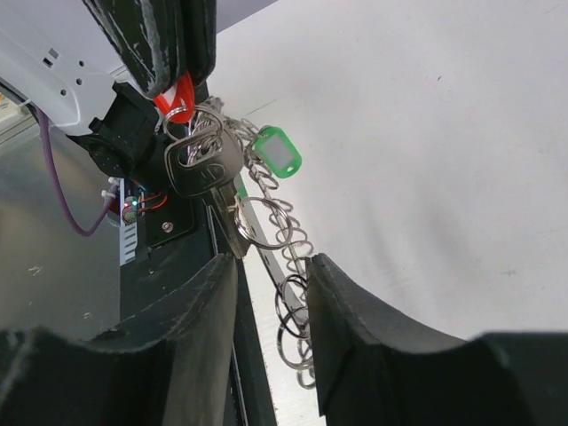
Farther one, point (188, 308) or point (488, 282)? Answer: point (488, 282)
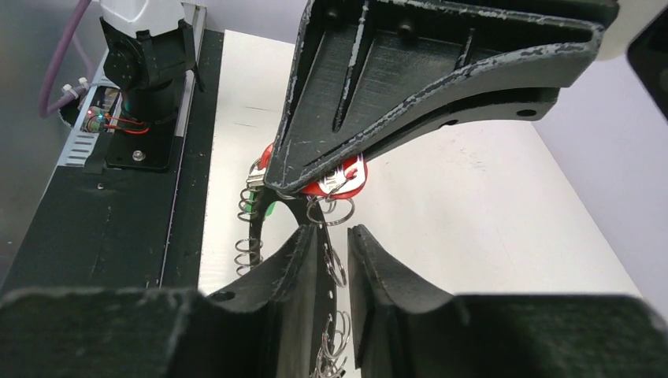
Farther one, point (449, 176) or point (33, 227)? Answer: point (449, 176)
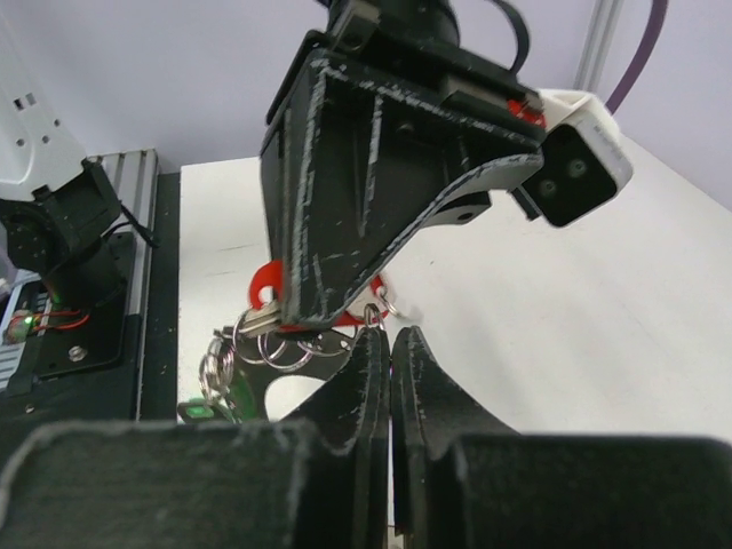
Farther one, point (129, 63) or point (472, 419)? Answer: point (129, 63)
